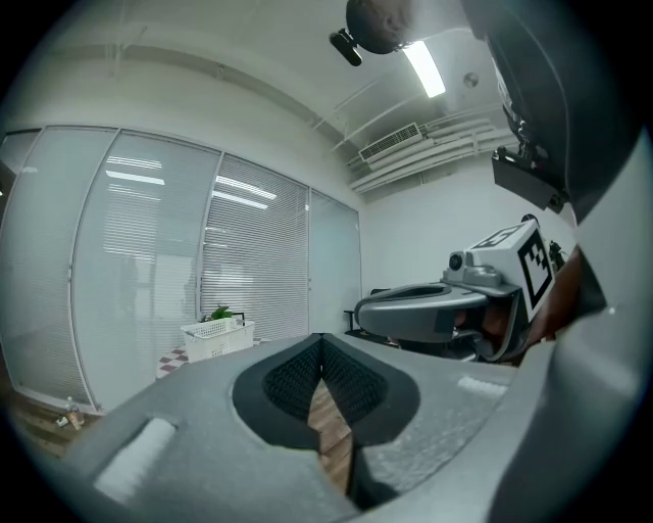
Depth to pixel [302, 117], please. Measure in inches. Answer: 78.2
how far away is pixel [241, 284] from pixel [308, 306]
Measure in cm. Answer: 79.3
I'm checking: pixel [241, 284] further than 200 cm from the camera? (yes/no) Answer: No
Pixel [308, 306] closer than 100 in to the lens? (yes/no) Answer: Yes
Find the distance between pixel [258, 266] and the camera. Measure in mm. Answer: 1399
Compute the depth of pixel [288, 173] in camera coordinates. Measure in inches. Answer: 69.4
